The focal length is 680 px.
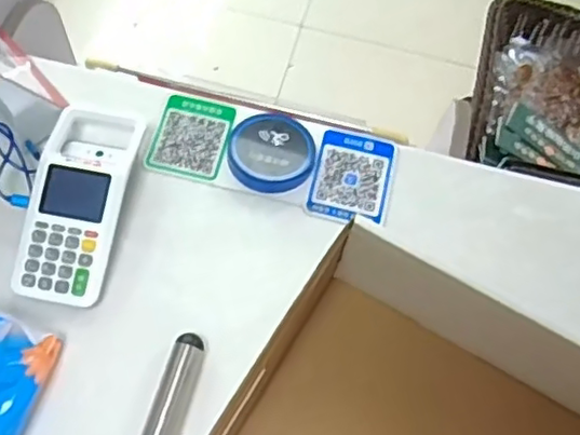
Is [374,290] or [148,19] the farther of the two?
[148,19]

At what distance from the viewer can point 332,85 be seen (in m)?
1.47

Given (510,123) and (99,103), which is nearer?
(99,103)

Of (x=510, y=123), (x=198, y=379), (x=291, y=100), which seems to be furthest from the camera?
(x=291, y=100)

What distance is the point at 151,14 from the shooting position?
60.11 inches

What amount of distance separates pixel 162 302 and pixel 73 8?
1.14m

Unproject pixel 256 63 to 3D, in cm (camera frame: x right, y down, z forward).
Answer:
(-7.5, -34.4, 151.1)

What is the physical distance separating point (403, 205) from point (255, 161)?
13.4 cm

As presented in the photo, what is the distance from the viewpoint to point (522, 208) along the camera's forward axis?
0.61 metres

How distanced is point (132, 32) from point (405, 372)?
1.19m

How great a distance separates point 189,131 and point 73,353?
0.22 metres

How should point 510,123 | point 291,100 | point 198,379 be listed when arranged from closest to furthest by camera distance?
point 198,379 < point 510,123 < point 291,100

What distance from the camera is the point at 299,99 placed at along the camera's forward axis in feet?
4.84

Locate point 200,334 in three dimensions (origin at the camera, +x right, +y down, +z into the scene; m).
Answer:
(-0.073, 0.095, 0.554)

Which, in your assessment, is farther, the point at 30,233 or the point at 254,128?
the point at 254,128

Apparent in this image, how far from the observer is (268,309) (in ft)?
1.86

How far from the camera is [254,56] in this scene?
1.52m

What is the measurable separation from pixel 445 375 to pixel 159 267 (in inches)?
9.72

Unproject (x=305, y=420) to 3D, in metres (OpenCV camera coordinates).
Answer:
(0.011, 0.157, 0.532)

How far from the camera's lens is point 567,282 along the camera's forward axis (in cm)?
59.7

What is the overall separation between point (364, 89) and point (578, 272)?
0.91m

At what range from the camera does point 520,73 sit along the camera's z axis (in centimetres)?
80.2

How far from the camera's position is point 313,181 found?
0.61m
